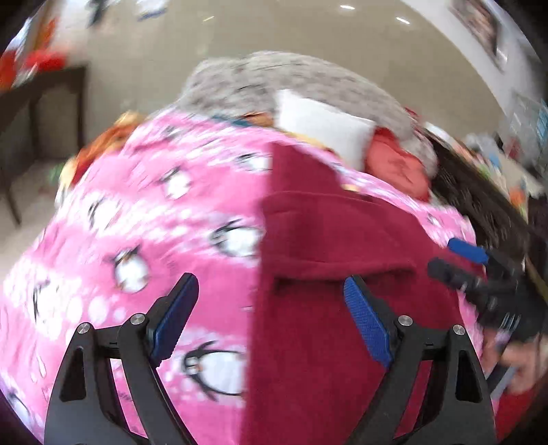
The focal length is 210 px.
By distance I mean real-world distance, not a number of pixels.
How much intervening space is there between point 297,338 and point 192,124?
0.468 meters

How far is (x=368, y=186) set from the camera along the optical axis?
46.4 centimetres

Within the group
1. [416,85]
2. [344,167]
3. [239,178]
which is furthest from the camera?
[416,85]

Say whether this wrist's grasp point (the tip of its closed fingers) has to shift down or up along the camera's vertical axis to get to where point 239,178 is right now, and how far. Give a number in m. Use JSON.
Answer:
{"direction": "up", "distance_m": 0.092}

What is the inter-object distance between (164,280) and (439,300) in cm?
36.0

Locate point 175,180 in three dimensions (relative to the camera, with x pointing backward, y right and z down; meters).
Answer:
(-0.246, -0.122, -0.056)

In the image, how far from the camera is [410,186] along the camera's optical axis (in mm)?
757

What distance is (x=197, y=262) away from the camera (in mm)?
198

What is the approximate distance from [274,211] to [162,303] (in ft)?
0.513

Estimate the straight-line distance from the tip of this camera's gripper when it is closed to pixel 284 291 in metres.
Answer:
0.076

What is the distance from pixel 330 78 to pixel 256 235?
2.764 ft

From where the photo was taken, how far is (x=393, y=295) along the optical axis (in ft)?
0.748

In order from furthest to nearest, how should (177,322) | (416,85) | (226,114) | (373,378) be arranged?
(416,85), (226,114), (373,378), (177,322)

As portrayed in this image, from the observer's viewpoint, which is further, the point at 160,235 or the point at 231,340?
the point at 160,235

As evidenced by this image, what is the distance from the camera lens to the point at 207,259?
0.206 metres

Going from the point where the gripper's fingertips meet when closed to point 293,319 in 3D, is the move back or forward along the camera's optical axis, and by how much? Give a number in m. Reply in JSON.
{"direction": "forward", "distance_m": 0.052}

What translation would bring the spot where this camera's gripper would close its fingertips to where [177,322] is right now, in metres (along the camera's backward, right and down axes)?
(0.051, -0.041, 0.009)

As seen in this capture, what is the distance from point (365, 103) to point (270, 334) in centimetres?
97.4

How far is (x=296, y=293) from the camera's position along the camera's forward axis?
20.1 cm

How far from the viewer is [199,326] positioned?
0.157 m

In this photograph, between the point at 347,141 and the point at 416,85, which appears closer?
the point at 347,141

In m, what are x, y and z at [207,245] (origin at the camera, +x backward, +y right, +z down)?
(-0.218, -0.068, 0.024)

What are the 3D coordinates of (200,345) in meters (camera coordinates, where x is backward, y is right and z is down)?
(-0.146, -0.058, 0.100)

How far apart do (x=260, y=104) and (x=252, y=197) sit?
2.138 feet

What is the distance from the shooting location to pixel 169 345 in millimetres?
69

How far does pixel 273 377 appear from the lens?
141 millimetres

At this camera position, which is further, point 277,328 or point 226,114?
point 226,114
